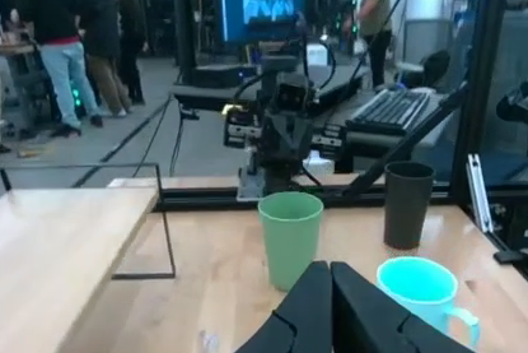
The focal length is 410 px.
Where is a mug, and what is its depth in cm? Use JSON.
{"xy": [414, 279], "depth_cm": 49.2}
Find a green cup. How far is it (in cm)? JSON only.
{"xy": [290, 209], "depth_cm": 58.8}
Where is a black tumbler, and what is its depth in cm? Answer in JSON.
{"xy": [409, 175], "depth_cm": 67.7}
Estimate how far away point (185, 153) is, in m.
3.581
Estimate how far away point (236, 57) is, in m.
1.192
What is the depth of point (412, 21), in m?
3.587
